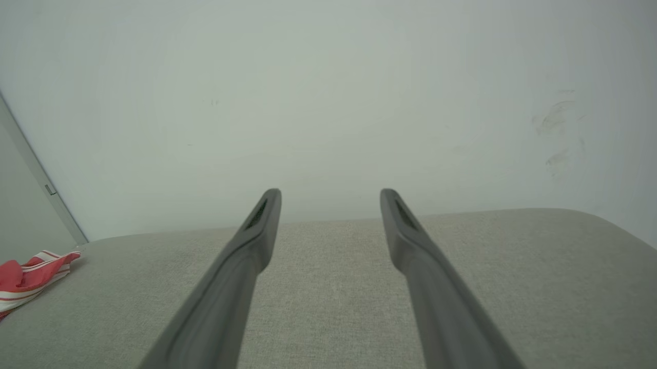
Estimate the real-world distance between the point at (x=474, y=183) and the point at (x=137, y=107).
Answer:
My estimate is 84.3cm.
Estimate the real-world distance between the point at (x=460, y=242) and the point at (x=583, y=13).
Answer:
My estimate is 49.6cm.
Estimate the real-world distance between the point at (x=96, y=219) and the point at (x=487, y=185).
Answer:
My estimate is 115.0cm.
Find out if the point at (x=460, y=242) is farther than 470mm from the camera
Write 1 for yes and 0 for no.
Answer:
0
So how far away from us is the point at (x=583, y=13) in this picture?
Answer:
Maybe 42.8cm.
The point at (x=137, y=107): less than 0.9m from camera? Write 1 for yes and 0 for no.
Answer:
1
